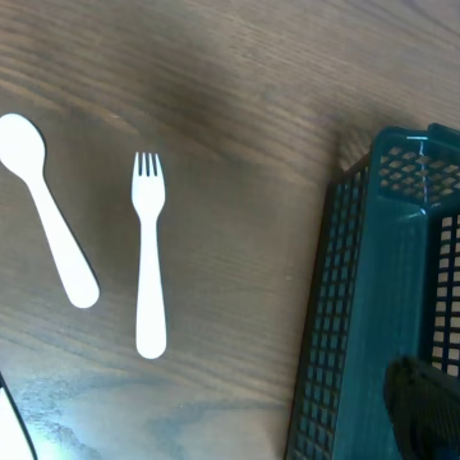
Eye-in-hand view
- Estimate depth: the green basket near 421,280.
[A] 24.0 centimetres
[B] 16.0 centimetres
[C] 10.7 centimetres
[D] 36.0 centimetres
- D
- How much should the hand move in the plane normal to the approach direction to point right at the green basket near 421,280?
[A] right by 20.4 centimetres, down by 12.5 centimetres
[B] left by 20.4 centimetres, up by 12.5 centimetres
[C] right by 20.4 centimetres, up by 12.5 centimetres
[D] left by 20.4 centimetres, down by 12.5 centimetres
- A
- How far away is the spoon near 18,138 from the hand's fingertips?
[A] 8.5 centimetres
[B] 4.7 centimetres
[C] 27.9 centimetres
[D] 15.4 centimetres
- C
